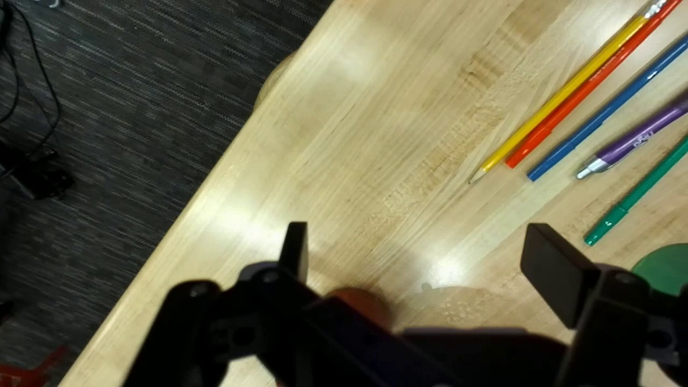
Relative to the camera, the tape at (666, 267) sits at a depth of 34 cm.
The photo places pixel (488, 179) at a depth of 33 cm.
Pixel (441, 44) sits 29 cm from the camera.
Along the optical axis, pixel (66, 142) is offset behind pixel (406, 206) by 111 cm.
